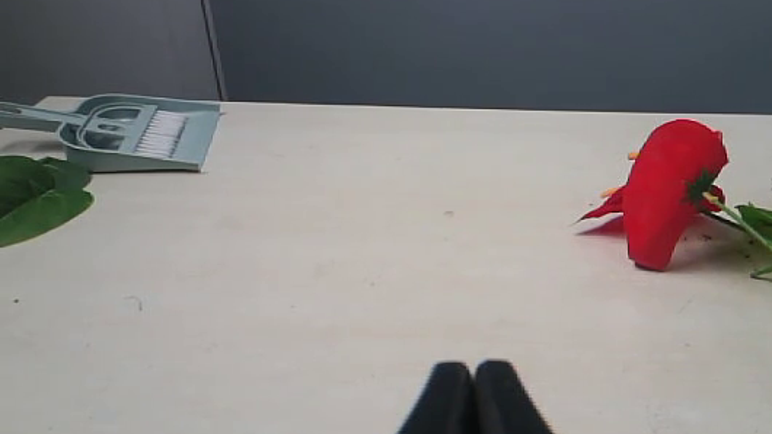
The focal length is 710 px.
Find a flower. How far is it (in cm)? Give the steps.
Location: (666, 188)
Opposite edges: (626, 238), (719, 132)
Size in the image = sqrt((719 - 626)^2 + (238 - 132)^2) = 141 px
True size ≈ 8.5 cm
Depth = focal length * true size / size in the image = 710 * 8.5 / 141 = 42.8 cm
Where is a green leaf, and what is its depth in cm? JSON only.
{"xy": [38, 203], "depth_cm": 50.1}
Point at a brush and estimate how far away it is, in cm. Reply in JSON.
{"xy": [139, 134], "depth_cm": 58.3}
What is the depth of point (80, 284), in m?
0.433
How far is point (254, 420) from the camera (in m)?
0.343
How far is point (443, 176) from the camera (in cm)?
55.7
